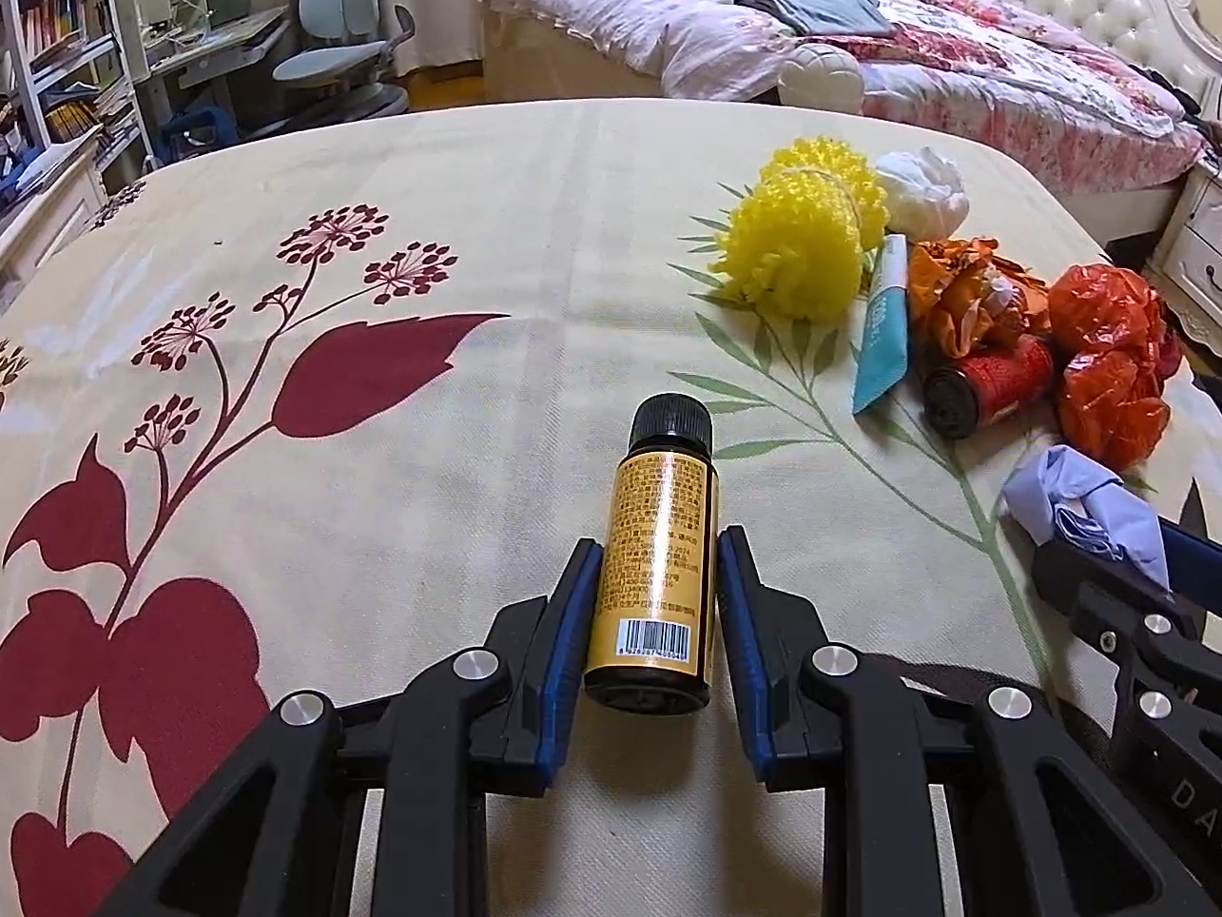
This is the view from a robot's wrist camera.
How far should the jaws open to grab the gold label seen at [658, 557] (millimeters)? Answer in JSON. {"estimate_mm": 21}
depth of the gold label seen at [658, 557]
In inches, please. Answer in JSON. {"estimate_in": 4.2}
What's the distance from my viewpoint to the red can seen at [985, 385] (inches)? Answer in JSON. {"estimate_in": 6.1}
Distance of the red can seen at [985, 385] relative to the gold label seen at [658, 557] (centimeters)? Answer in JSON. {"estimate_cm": 11.5}
